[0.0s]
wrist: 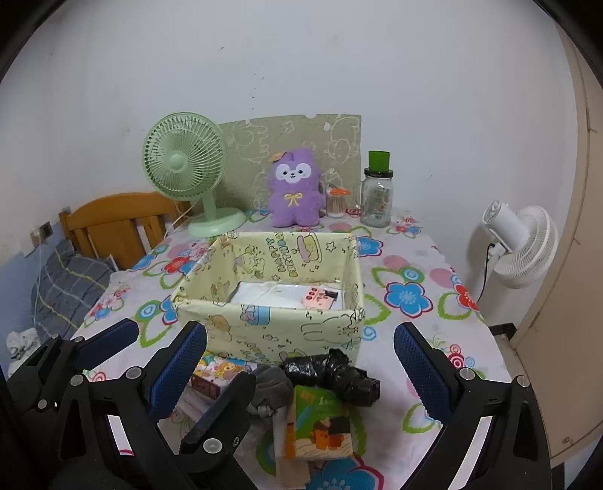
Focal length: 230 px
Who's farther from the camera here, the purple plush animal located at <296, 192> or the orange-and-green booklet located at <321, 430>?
The purple plush animal.
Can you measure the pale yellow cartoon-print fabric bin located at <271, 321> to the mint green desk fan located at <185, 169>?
41.3cm.
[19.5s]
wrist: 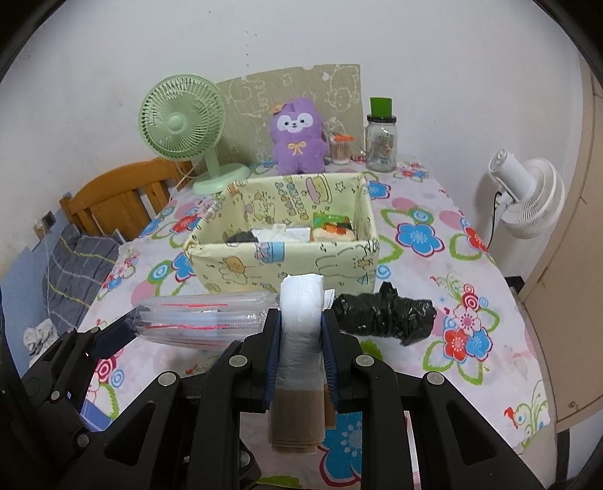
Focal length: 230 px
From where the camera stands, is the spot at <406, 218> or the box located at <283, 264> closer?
The box located at <283, 264>.
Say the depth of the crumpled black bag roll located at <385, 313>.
20.7cm.
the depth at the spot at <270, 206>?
34.2cm.
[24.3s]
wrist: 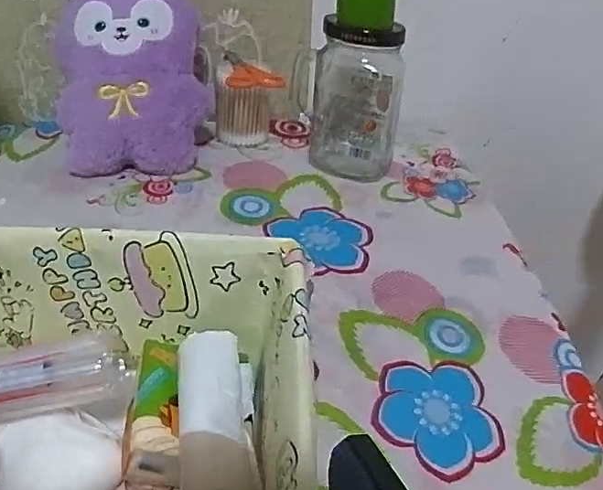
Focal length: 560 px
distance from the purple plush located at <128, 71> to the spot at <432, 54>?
34.2cm.
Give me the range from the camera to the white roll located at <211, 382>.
22.7cm.
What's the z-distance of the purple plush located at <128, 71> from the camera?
46.0cm.
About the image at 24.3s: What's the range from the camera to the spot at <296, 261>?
24.5cm.
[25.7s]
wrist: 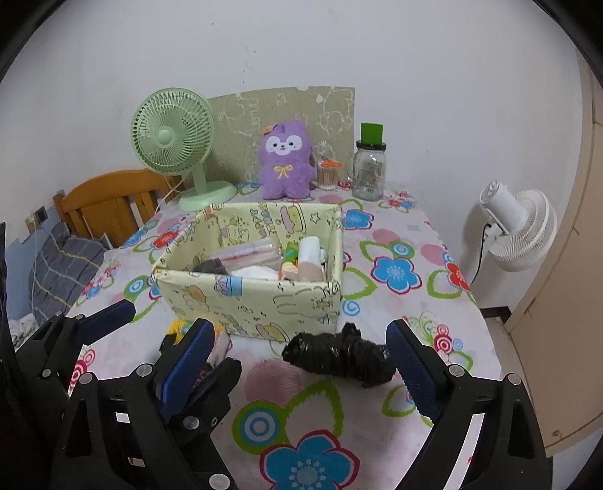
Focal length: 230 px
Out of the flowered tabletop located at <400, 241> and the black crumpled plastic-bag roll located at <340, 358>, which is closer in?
The black crumpled plastic-bag roll.
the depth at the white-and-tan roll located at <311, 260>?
26.4cm.
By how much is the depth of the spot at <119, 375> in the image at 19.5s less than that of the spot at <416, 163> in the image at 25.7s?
38.0cm.
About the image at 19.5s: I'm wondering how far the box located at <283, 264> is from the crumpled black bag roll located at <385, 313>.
10.8cm.
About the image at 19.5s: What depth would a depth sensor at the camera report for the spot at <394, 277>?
28.2cm.
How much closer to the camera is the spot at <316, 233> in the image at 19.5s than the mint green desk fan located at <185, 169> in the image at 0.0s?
15.9cm.
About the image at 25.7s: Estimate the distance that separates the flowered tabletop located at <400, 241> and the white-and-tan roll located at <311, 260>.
21.9cm.
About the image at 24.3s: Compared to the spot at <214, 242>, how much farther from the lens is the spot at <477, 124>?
41.0cm.
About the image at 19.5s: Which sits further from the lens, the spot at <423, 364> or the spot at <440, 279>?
The spot at <440, 279>.
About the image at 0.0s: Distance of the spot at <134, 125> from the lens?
56.7cm.
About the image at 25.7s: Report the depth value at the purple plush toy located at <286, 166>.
52.6cm.
